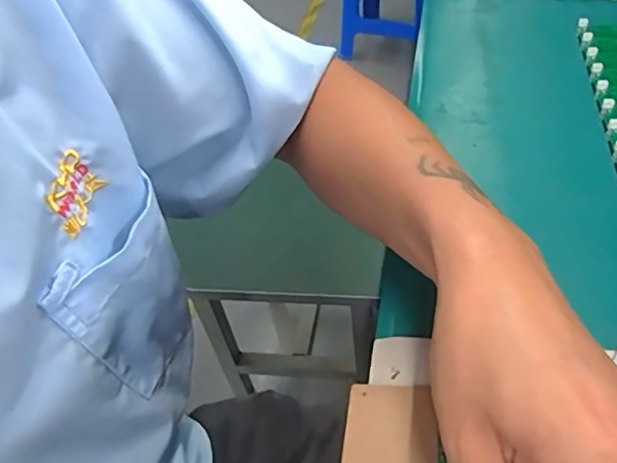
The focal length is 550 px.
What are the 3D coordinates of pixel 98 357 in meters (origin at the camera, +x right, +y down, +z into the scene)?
(-0.109, 0.069, 0.317)

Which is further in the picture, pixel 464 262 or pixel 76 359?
pixel 76 359

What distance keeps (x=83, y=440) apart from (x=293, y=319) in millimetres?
774

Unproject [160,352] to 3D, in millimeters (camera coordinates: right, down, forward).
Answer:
(-93, 80, 377)

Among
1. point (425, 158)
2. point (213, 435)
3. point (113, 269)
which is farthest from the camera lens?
point (213, 435)

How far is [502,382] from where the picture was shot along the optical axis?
17.6 centimetres

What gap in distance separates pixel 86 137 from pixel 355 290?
0.438 metres

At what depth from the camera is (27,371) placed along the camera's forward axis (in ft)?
0.940

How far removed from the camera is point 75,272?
29.3 centimetres

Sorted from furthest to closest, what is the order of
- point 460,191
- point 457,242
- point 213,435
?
point 213,435 → point 460,191 → point 457,242

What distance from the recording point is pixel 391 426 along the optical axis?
268 mm

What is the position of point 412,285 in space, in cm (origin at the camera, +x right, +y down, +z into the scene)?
(6.4, 3.3, 32.1)

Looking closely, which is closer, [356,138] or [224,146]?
[356,138]

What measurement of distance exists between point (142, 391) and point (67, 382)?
0.060 meters

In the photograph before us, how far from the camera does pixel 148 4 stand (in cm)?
30.2

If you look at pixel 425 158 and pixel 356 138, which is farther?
pixel 356 138

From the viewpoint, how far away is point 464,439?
187 mm

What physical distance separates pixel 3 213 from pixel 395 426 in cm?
19.6

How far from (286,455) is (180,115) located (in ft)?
0.959

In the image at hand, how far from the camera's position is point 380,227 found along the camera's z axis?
302 mm

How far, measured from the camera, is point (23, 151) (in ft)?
0.846

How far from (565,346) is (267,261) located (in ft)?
1.855

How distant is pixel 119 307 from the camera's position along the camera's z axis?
12.67 inches
